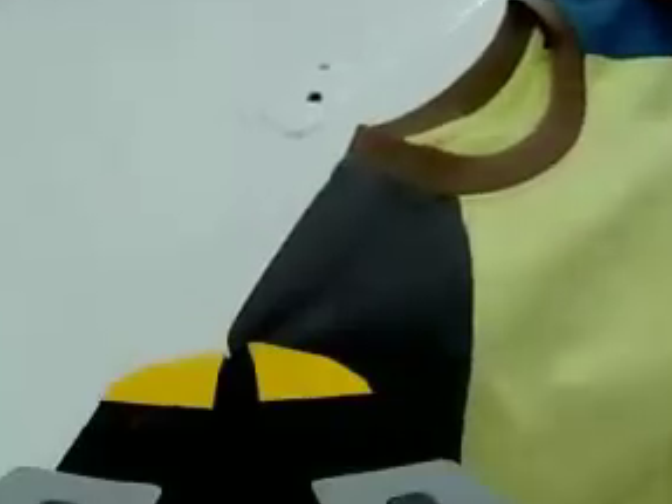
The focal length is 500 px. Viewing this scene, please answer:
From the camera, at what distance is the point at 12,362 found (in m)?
0.209

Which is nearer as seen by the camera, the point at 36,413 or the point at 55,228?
the point at 36,413

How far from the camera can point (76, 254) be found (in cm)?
24.8

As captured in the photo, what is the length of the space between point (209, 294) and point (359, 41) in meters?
0.223

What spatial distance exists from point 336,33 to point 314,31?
0.018m

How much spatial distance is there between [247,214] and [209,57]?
0.167m

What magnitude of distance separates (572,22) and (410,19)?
6.35 inches

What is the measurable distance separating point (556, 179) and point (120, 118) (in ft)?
0.925

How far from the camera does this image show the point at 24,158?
11.80 inches

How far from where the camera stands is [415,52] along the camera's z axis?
330 mm

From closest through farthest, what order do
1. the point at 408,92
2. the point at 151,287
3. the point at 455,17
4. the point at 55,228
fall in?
the point at 151,287 < the point at 55,228 < the point at 408,92 < the point at 455,17

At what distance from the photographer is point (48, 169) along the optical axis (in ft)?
0.951

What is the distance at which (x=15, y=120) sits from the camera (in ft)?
1.079

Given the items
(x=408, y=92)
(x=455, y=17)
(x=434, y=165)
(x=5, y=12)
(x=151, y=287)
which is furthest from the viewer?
(x=5, y=12)

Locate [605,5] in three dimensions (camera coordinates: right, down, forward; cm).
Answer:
(16.1, -12.3, 22.8)

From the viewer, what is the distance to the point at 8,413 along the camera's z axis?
192 millimetres

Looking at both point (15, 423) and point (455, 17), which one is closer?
point (15, 423)

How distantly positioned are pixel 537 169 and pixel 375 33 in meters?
0.213

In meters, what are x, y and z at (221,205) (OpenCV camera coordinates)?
(-0.062, -0.025, 0.263)

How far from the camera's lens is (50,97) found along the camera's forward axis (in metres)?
0.342

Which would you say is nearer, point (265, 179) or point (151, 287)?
point (151, 287)

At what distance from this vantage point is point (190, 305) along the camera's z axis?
0.745 feet

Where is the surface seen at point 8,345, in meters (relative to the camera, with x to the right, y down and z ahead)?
(-0.162, 0.058, 0.214)
